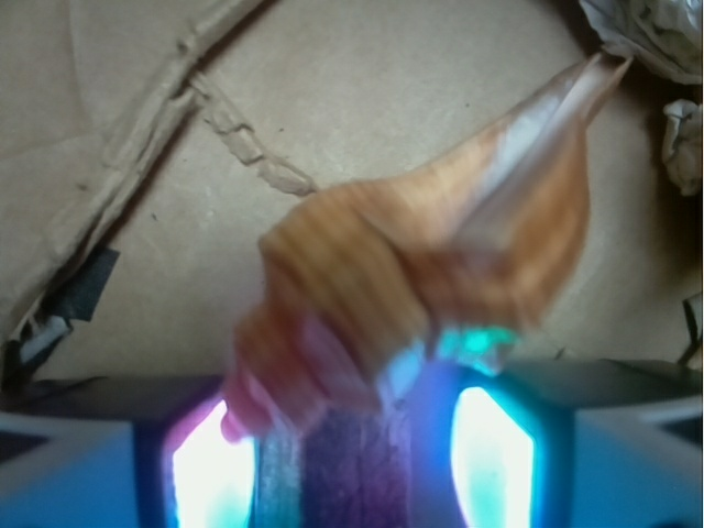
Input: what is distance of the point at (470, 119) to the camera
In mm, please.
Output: About 49 mm.
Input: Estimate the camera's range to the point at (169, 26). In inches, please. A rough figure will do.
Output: Around 2 in.
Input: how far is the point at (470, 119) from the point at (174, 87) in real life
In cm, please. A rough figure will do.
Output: Close to 4 cm.
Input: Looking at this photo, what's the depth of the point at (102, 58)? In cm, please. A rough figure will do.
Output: Roughly 5 cm.
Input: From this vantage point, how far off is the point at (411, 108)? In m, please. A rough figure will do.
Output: Looks like 0.05 m.
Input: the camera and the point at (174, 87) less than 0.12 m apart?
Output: Yes.
